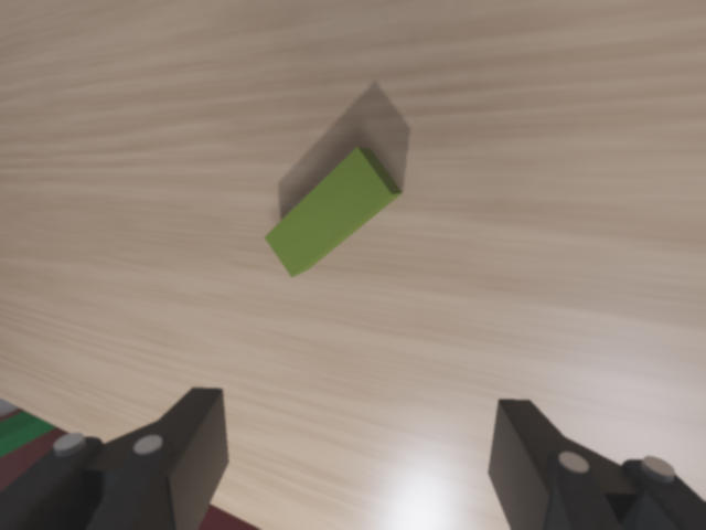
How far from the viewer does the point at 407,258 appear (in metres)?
0.191

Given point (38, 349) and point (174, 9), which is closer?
point (174, 9)

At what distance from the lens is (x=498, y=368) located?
18.4 centimetres

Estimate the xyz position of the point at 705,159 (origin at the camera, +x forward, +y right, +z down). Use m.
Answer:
(0.134, 0.129, -0.039)

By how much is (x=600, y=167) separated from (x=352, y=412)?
0.605 feet

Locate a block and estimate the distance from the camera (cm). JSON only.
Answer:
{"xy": [332, 211], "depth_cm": 18.4}

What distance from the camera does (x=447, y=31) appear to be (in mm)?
159

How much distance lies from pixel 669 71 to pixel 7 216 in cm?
49.9

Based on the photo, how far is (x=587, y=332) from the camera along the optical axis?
6.43 inches

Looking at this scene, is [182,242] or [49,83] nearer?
[182,242]

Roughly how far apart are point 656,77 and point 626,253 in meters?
0.066

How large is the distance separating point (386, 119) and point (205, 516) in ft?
7.734

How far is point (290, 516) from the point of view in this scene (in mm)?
277

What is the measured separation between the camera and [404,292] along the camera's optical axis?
19.6 cm

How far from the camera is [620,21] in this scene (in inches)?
5.32

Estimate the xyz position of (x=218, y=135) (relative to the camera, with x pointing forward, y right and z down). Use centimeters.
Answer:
(22.4, -8.2, -7.9)

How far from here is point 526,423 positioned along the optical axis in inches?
3.18

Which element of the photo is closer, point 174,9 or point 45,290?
point 174,9
